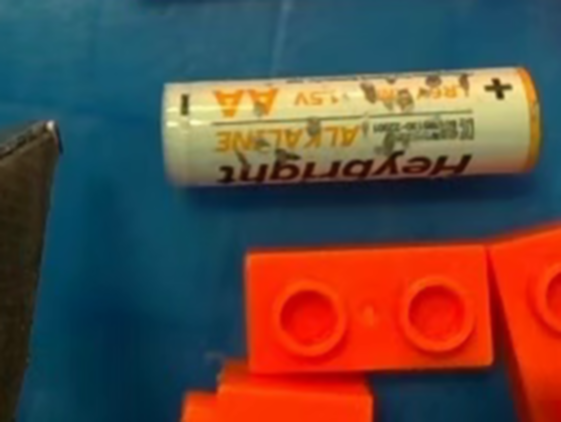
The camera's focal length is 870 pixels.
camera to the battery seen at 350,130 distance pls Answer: Roughly 11 centimetres.
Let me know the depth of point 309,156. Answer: Roughly 11 centimetres.
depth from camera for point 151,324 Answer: Roughly 12 centimetres.
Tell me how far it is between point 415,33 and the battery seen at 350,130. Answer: Roughly 2 centimetres.
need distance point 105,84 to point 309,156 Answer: Roughly 3 centimetres.
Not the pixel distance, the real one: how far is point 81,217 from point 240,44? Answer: Roughly 3 centimetres.
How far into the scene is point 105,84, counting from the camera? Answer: Roughly 12 centimetres.
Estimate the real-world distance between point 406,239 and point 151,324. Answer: Roughly 4 centimetres.
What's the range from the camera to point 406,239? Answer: Roughly 12 centimetres.
